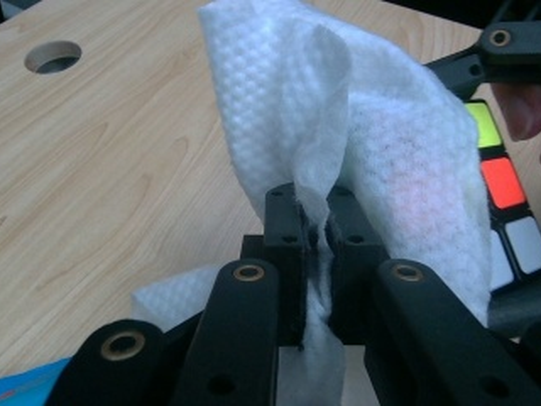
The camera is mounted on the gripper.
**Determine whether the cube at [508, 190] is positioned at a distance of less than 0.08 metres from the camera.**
nope

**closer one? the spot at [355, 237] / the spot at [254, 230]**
It's the spot at [355, 237].

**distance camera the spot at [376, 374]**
Looks like 0.071 metres.

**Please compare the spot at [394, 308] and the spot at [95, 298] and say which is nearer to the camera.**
The spot at [394, 308] is in front.

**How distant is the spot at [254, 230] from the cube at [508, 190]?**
roughly 0.154 metres

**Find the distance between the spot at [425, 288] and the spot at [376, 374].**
Around 0.020 metres.

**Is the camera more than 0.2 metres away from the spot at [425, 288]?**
nope

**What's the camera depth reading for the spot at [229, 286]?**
Maybe 0.069 metres.

